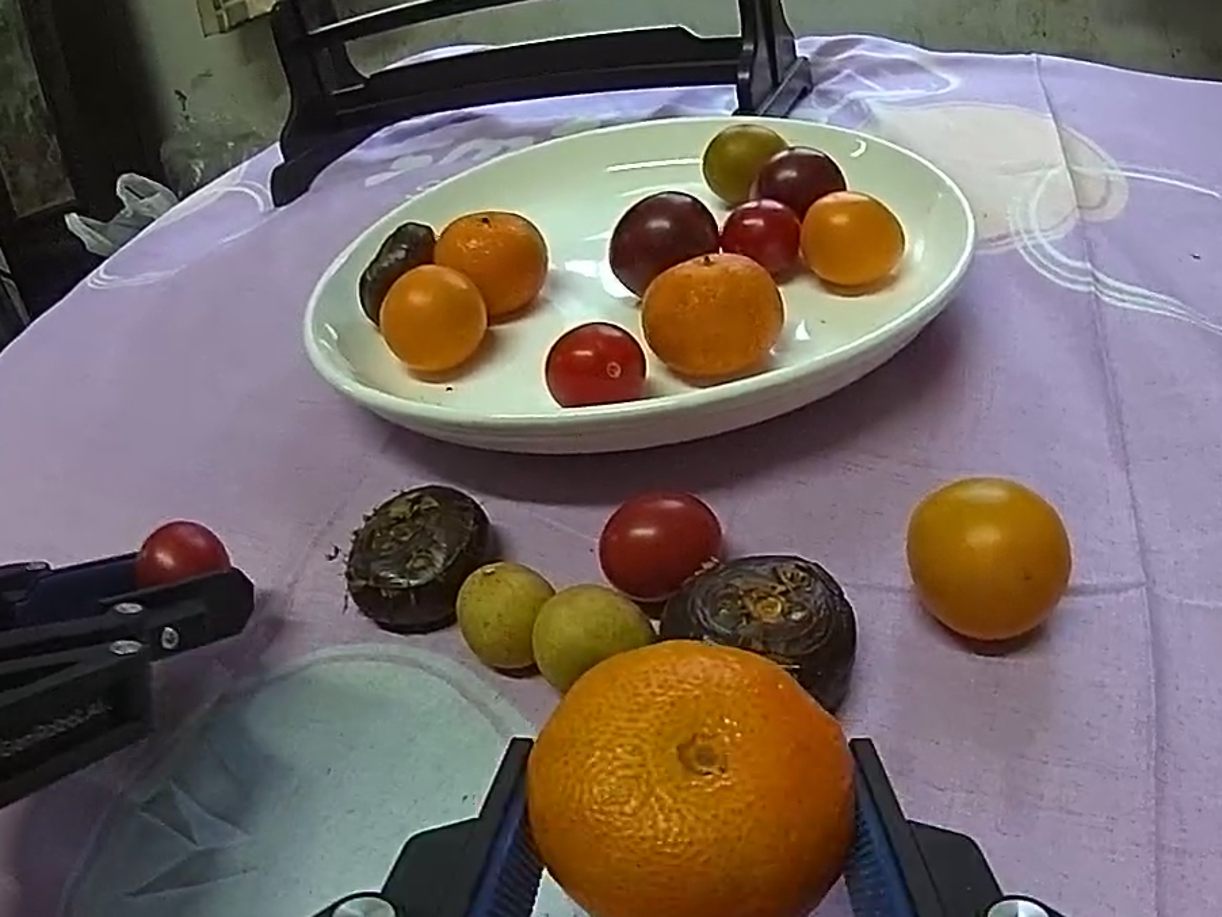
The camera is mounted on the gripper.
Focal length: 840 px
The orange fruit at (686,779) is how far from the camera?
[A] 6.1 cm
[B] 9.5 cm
B
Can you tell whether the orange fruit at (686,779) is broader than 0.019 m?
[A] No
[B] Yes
B
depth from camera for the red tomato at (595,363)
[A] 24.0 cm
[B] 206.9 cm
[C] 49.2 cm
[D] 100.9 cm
A
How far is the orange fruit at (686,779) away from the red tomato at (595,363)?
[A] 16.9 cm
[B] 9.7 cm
A
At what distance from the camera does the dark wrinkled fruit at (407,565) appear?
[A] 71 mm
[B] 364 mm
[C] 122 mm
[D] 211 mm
D
